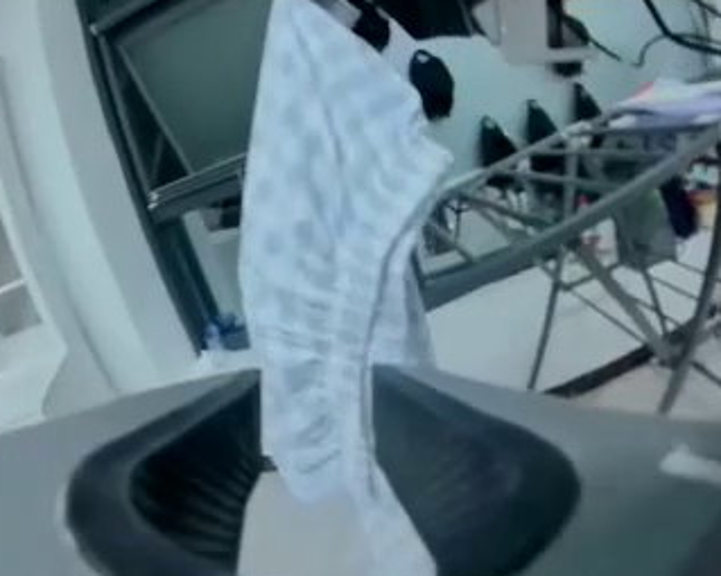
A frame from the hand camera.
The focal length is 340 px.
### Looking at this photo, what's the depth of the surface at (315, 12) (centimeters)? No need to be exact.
Roughly 14 cm from the viewpoint.

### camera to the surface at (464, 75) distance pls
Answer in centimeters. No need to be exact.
105 cm from the camera.

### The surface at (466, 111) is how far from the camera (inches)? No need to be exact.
It's about 44 in away.

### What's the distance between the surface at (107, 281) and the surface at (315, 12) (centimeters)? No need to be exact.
I'd say 117 cm.

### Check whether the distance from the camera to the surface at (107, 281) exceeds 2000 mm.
no

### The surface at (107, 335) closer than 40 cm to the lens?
no

